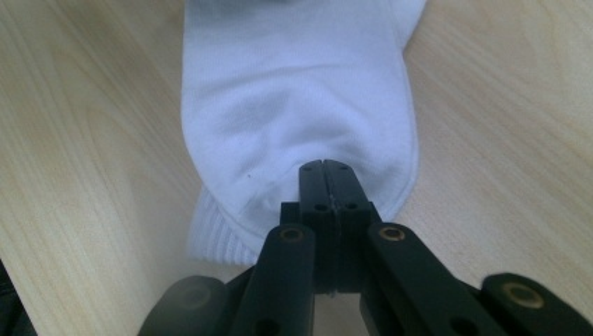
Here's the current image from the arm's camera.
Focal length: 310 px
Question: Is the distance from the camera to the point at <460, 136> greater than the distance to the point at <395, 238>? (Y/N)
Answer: Y

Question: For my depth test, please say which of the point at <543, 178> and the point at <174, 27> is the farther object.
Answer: The point at <174, 27>, by depth.

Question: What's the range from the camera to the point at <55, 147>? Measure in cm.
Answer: That's 14.6 cm.

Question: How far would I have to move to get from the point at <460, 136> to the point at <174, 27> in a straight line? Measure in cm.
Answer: About 14.3 cm, straight-line.

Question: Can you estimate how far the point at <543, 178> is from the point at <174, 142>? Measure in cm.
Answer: ~15.5 cm

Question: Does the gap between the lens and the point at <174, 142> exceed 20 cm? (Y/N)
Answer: N

